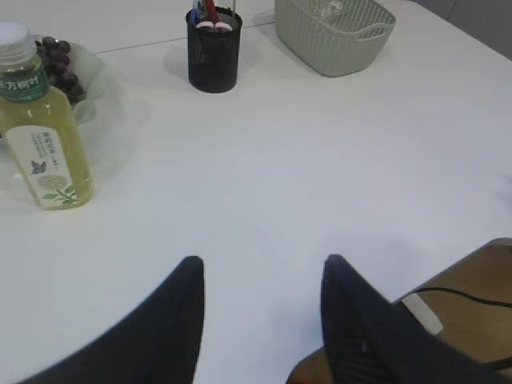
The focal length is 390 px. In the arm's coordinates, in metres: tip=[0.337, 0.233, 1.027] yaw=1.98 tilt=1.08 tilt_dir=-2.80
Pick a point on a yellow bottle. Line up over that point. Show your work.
Yellow bottle: at (38, 127)
Going straight down, the gripper lands: below the picture
Offset right in the picture ≈ -0.187 m
Offset up in the picture ≈ 0.216 m
Picture right, in the arm's axes = (cos(yaw), sin(yaw)) = (cos(1.98), sin(1.98)) = (-0.398, 0.917)
Picture up, in the arm's axes = (-sin(yaw), cos(yaw)) = (-0.917, -0.398)
Move = offset right * picture right + offset up * picture up = -0.187 * (-0.398, 0.917) + 0.216 * (-0.917, -0.398) = (-0.124, -0.257) m
Goal = tip + move = (0.337, 0.233) + (-0.124, -0.257) = (0.213, -0.024) m
Distance to move = sqrt((-0.124)^2 + (-0.257)^2) = 0.285 m
Lined up already (within 0.02 m)? 0.285 >= 0.02, so no
